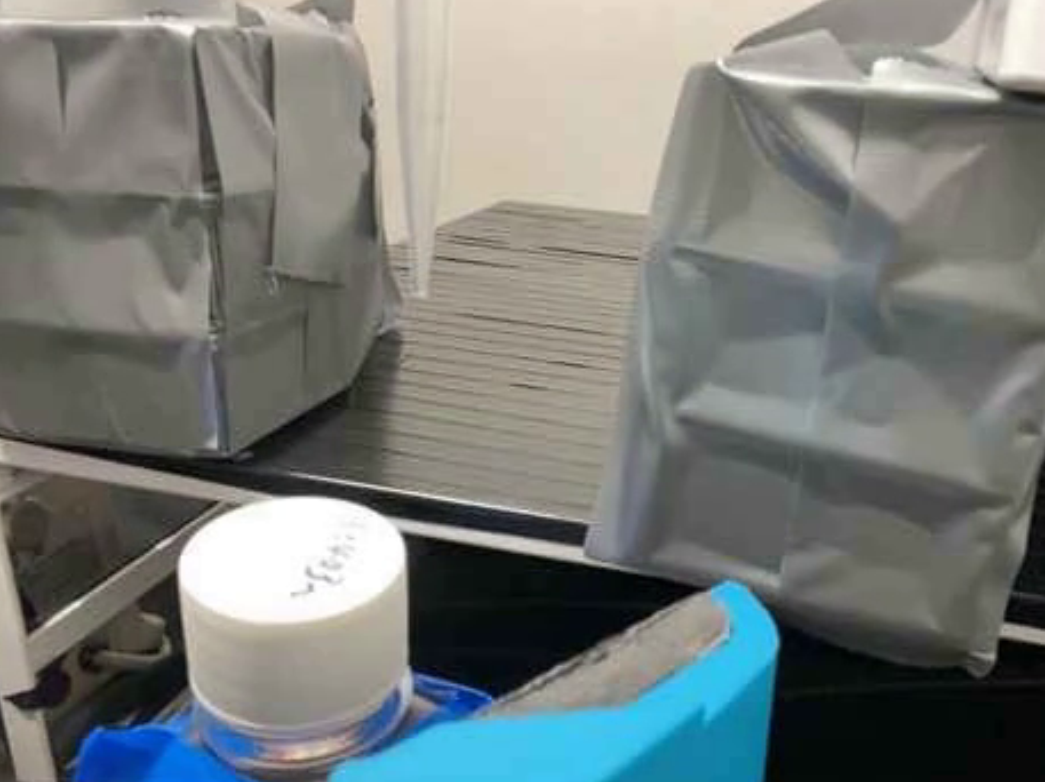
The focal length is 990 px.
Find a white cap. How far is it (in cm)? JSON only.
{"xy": [293, 584], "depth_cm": 17.1}
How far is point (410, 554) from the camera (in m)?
0.310
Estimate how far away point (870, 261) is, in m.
0.191
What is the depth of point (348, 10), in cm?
37.2
